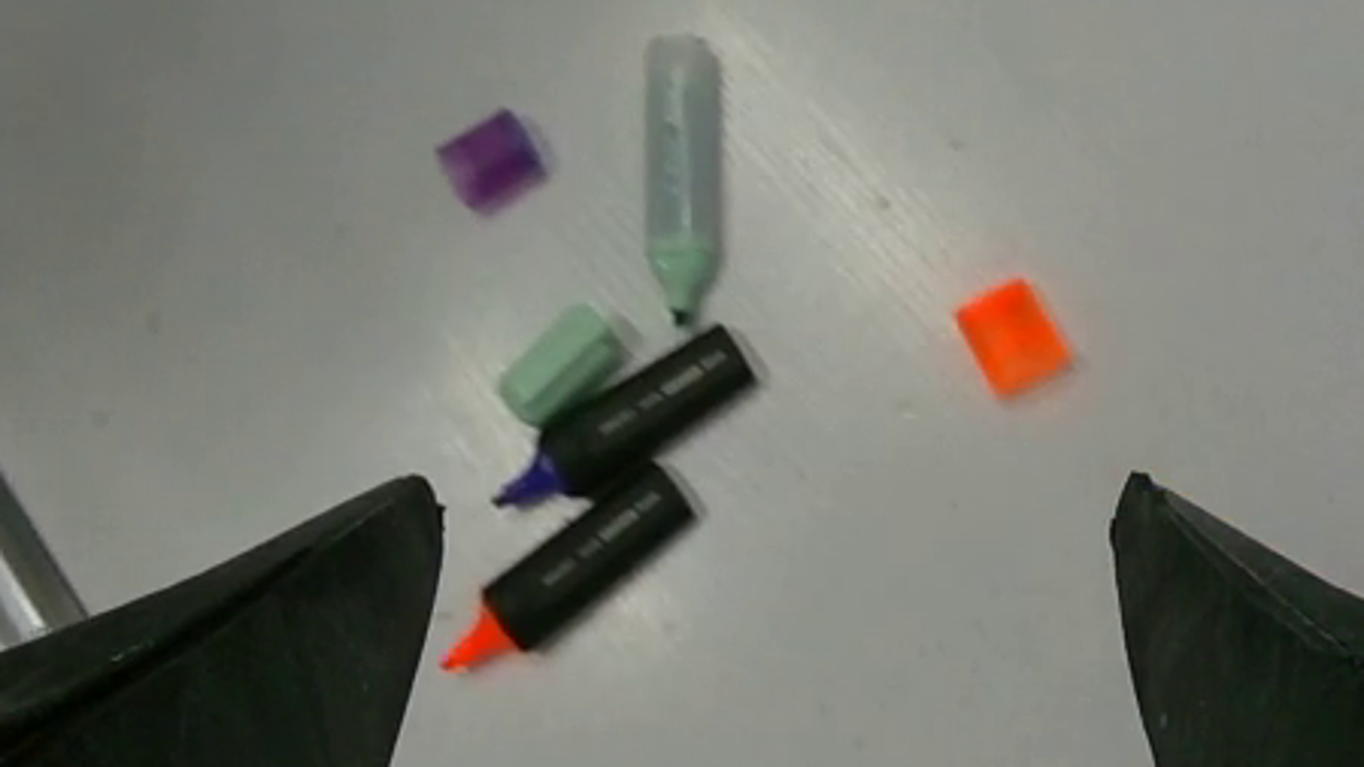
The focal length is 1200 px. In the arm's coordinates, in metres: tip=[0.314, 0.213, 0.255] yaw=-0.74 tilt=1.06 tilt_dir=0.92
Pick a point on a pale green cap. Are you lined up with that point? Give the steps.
Pale green cap: pixel (577, 356)
Where the gripper would land if it went straight down: (928, 549)
Gap right in the image ≈ -0.116 m
Gap up in the image ≈ 0.065 m
Image right, in the arm's axes = (cos(yaw), sin(yaw)) = (cos(-0.74), sin(-0.74)) = (0.738, -0.674)
Image up, in the arm's axes = (-sin(yaw), cos(yaw)) = (0.674, 0.738)
Move = gap right * image right + gap up * image up = -0.116 * (0.738, -0.674) + 0.065 * (0.674, 0.738) = (-0.042, 0.126) m
New position = tip + move = (0.314, 0.213) + (-0.042, 0.126) = (0.272, 0.339) m
Distance to move = sqrt((-0.042)^2 + 0.126^2) = 0.133 m
Lined up (within 0.02 m)? 0.133 >= 0.02, so no
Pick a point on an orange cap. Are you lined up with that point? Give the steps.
Orange cap: pixel (1007, 325)
Where the gripper would land if it went straight down: (928, 549)
Gap right in the image ≈ 0.028 m
Gap up in the image ≈ 0.072 m
Image right, in the arm's axes = (cos(yaw), sin(yaw)) = (cos(-0.74), sin(-0.74)) = (0.738, -0.674)
Image up, in the arm's axes = (-sin(yaw), cos(yaw)) = (0.674, 0.738)
Move = gap right * image right + gap up * image up = 0.028 * (0.738, -0.674) + 0.072 * (0.674, 0.738) = (0.069, 0.034) m
New position = tip + move = (0.314, 0.213) + (0.069, 0.034) = (0.383, 0.247) m
Distance to move = sqrt(0.069^2 + 0.034^2) = 0.077 m
Lined up (within 0.02 m)? 0.077 >= 0.02, so no
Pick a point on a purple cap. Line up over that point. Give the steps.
Purple cap: pixel (495, 159)
Where the gripper would land if it went straight down: (928, 549)
Gap right in the image ≈ -0.150 m
Gap up in the image ≈ 0.138 m
Image right, in the arm's axes = (cos(yaw), sin(yaw)) = (cos(-0.74), sin(-0.74)) = (0.738, -0.674)
Image up, in the arm's axes = (-sin(yaw), cos(yaw)) = (0.674, 0.738)
Move = gap right * image right + gap up * image up = -0.150 * (0.738, -0.674) + 0.138 * (0.674, 0.738) = (-0.018, 0.203) m
New position = tip + move = (0.314, 0.213) + (-0.018, 0.203) = (0.296, 0.416) m
Distance to move = sqrt((-0.018)^2 + 0.203^2) = 0.204 m
Lined up before the move (within 0.02 m)? 0.204 >= 0.02, so no
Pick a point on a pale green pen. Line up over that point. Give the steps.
Pale green pen: pixel (683, 74)
Where the gripper would land if it went straight down: (928, 549)
Gap right in the image ≈ -0.082 m
Gap up in the image ≈ 0.165 m
Image right, in the arm's axes = (cos(yaw), sin(yaw)) = (cos(-0.74), sin(-0.74)) = (0.738, -0.674)
Image up, in the arm's axes = (-sin(yaw), cos(yaw)) = (0.674, 0.738)
Move = gap right * image right + gap up * image up = -0.082 * (0.738, -0.674) + 0.165 * (0.674, 0.738) = (0.051, 0.177) m
New position = tip + move = (0.314, 0.213) + (0.051, 0.177) = (0.365, 0.390) m
Distance to move = sqrt(0.051^2 + 0.177^2) = 0.184 m
Lined up before the move (within 0.02 m)? 0.184 >= 0.02, so no
